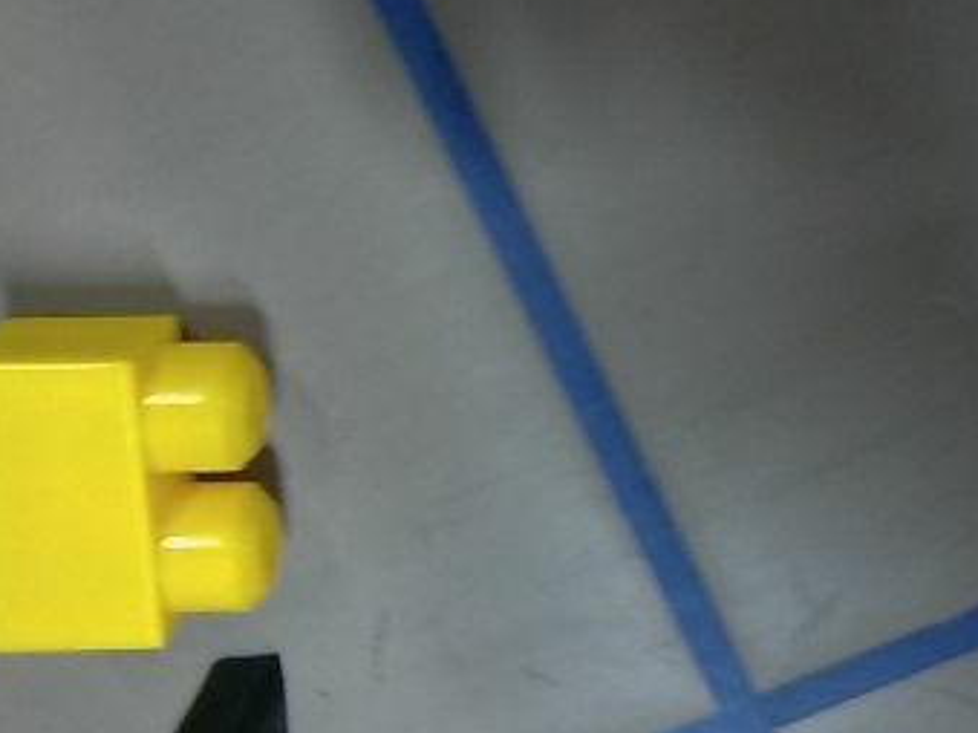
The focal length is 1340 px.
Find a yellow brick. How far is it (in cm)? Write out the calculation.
Position in the image: (99, 489)
Edge pixels: (100, 311), (128, 651)
Size in pixels = √((128 - 100)² + (651 - 311)²) = 341 px
Actual size ≈ 6.9 cm
Distance from the camera = focal length · actual size / size in pixels = 1340 · 6.9 / 341 = 27.1 cm
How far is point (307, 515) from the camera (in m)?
0.30
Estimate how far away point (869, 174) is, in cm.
27.9
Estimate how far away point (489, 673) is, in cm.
30.4
